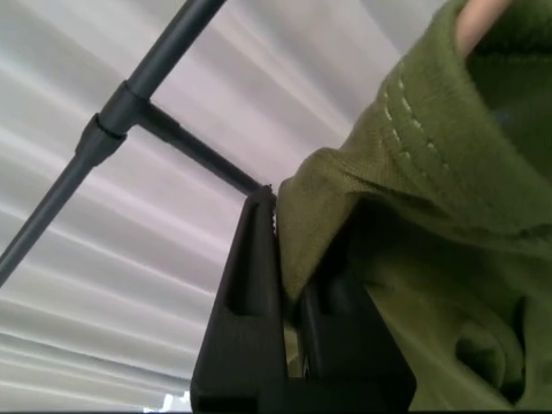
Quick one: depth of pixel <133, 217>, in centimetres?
118 centimetres

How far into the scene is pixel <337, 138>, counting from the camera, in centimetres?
125 centimetres

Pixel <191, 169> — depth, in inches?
43 inches

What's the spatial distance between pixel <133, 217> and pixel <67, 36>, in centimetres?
56 centimetres

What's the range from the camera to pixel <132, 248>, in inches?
49 inches

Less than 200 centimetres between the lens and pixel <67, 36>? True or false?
true

